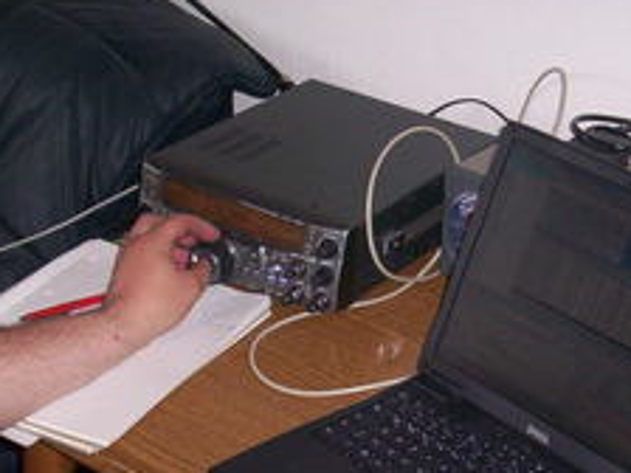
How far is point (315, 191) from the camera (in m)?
1.767
